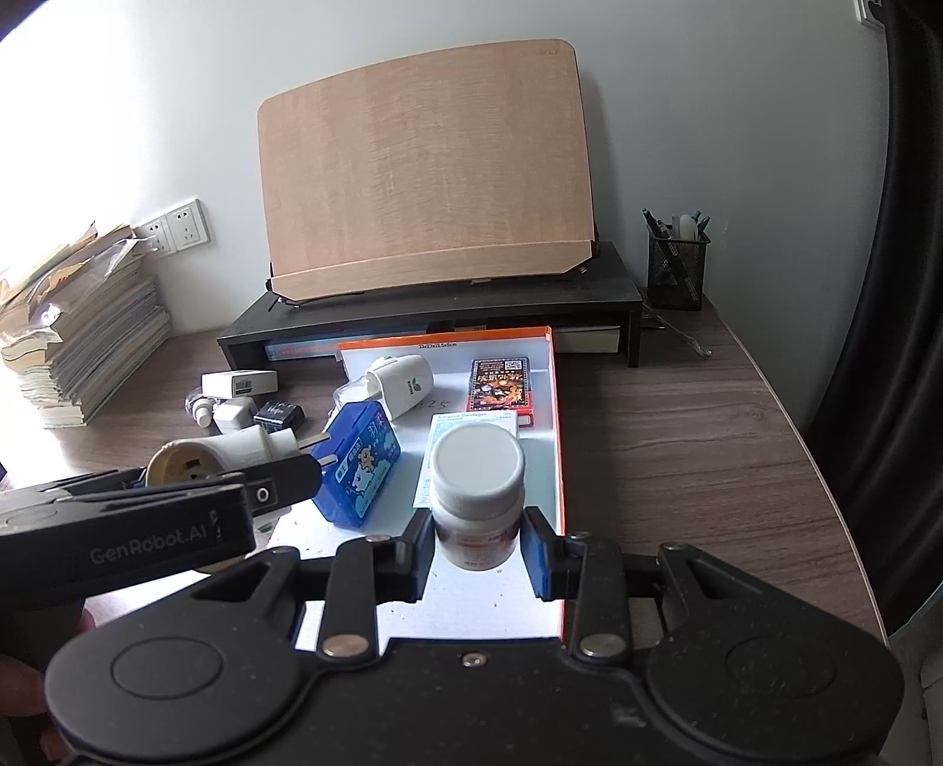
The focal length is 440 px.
Operator: If the wooden board at <440, 166> were used as a stand-in for the size of the small bottle at <476, 493>, would that underestimate or overestimate the size of the small bottle at <476, 493>?
Robot: overestimate
Operator: If one sentence says the pen holder at <676, 261> is not left of centre and another says the pen holder at <676, 261> is not right of centre, which sentence is correct, the second or the first?
Robot: the first
